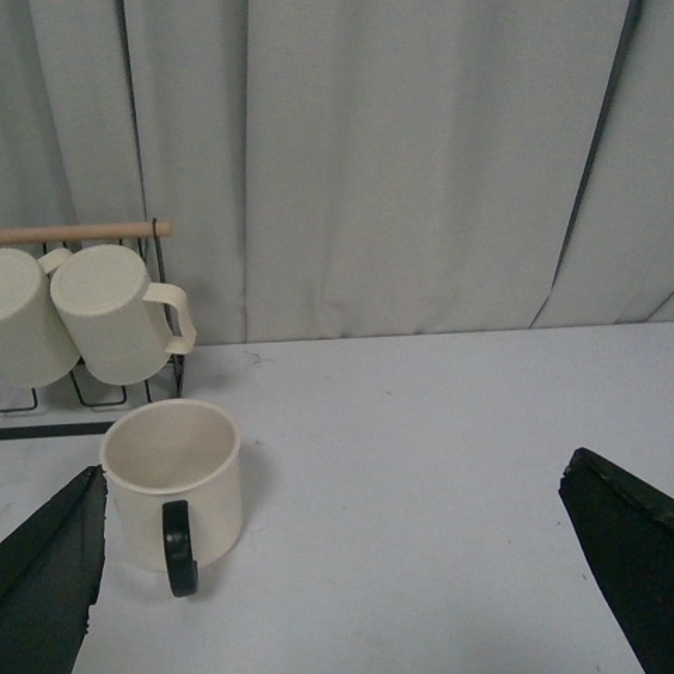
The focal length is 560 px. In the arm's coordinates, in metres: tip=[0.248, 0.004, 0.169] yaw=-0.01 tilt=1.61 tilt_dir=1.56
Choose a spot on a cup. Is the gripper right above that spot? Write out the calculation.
Cup: pixel (170, 452)
Where the gripper would land: below the image
Offset right in the image ≈ -0.092 m
Offset up in the image ≈ 0.272 m
Image right, in the arm's axes = (cos(yaw), sin(yaw)) = (cos(-0.01), sin(-0.01)) = (1.000, -0.010)
Image up, in the arm's axes = (-sin(yaw), cos(yaw)) = (0.010, 1.000)
Move = offset right × image right + offset up × image up = -0.092 × (1.000, -0.010) + 0.272 × (0.010, 1.000) = (-0.089, 0.273) m
New position = tip + move = (0.248, 0.004) + (-0.089, 0.273) = (0.159, 0.277) m
Distance to move = √((-0.089)² + 0.273²) = 0.287 m
Lined up (within 0.02 m)? 0.287 ≥ 0.02, so no
